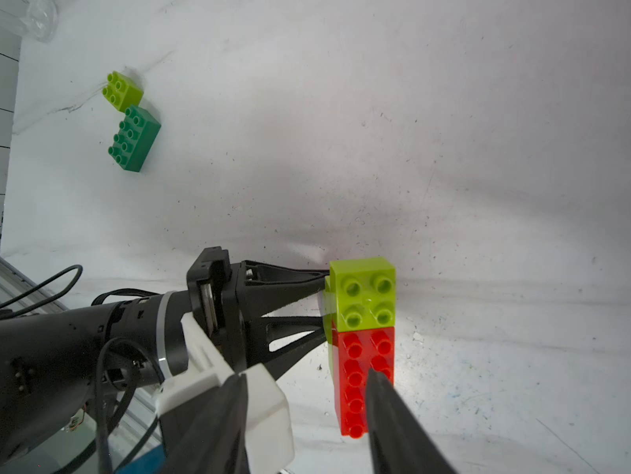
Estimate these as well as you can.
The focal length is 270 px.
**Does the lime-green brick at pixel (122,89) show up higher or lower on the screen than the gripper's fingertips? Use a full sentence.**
In the image, the lime-green brick at pixel (122,89) appears higher than the gripper's fingertips.

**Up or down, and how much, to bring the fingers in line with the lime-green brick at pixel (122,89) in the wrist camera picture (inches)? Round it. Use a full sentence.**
The up/down move of the end effector in its own frame that lines it up with the lime-green brick at pixel (122,89) is 4 in up.

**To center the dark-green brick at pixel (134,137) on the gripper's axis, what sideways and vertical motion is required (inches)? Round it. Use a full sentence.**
To center the dark-green brick at pixel (134,137) on the tool axis, the gripper moves 8 in to the left and 2 in up.

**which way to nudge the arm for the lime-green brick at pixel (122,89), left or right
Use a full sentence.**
The side of the gripper that the lime-green brick at pixel (122,89) is on is the left.

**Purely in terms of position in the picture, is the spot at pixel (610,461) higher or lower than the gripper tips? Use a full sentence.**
In the picture, the spot at pixel (610,461) appears lower than the gripper tips.

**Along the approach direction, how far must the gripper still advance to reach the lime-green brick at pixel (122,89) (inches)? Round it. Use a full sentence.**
Moving straight along its axis, the tool tip reaches the level of the lime-green brick at pixel (122,89) after 11 in.

